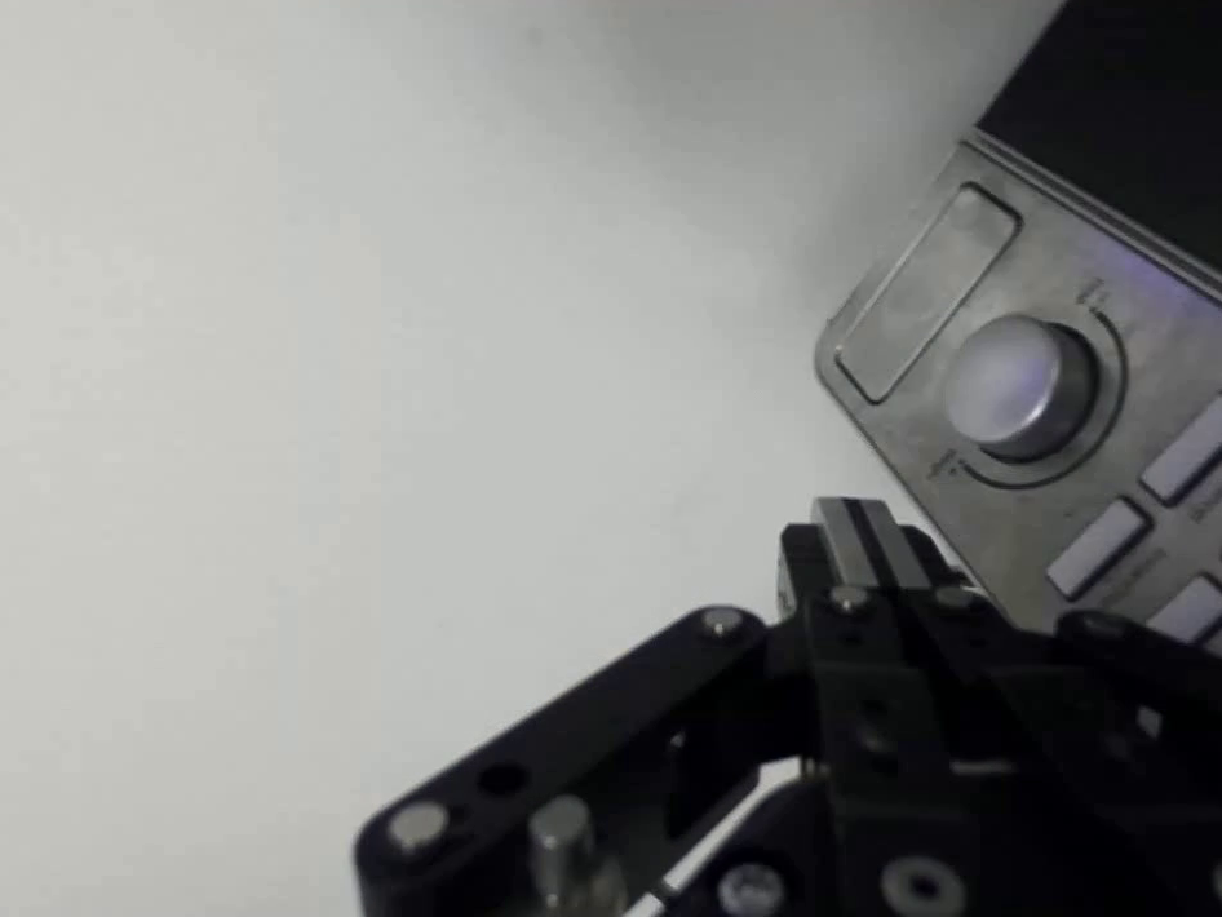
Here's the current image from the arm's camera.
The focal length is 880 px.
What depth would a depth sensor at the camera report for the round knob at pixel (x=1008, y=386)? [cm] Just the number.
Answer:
19.5
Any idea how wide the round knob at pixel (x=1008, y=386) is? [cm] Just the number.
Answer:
3.3
